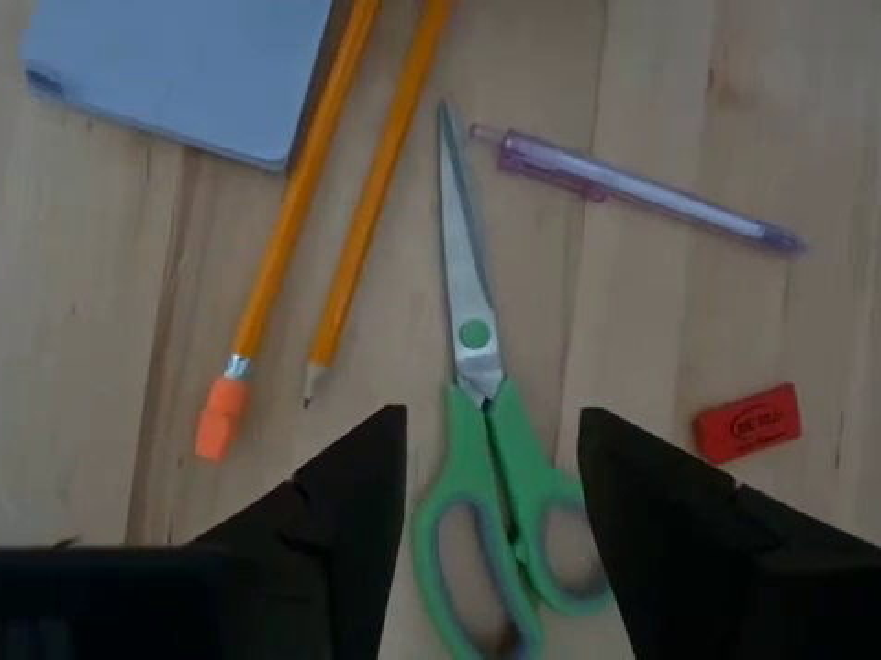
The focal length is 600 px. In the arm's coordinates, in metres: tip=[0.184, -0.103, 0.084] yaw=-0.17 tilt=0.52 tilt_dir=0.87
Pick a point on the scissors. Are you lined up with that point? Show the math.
Scissors: at (492, 448)
Spot straight below the gripper: (398, 417)
Offset right in the picture ~ 0.033 m
Offset up in the picture ~ -0.012 m
Picture right, in the arm's axes = (cos(yaw), sin(yaw)) = (cos(-0.17), sin(-0.17)) = (0.986, -0.169)
Picture up, in the arm's axes = (-sin(yaw), cos(yaw)) = (0.169, 0.986)
Move = offset right * picture right + offset up * picture up = 0.033 * (0.986, -0.169) + (-0.012) * (0.169, 0.986) = (0.031, -0.017) m
Goal = tip + move = (0.184, -0.103) + (0.031, -0.017) = (0.215, -0.120) m
Distance to move = sqrt(0.031**2 + (-0.017)**2) = 0.035 m
Lined up (within 0.02 m)? 0.035 >= 0.02, so no
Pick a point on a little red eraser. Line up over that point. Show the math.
Little red eraser: at (749, 424)
Spot straight below the gripper: (398, 417)
Offset right in the picture ~ 0.139 m
Offset up in the picture ~ -0.005 m
Picture right, in the arm's axes = (cos(yaw), sin(yaw)) = (cos(-0.17), sin(-0.17)) = (0.986, -0.169)
Picture up, in the arm's axes = (-sin(yaw), cos(yaw)) = (0.169, 0.986)
Move = offset right * picture right + offset up * picture up = 0.139 * (0.986, -0.169) + (-0.005) * (0.169, 0.986) = (0.136, -0.028) m
Goal = tip + move = (0.184, -0.103) + (0.136, -0.028) = (0.320, -0.131) m
Distance to move = sqrt(0.136**2 + (-0.028)**2) = 0.139 m
Lined up to begin with (within 0.02 m)? 0.139 >= 0.02, so no
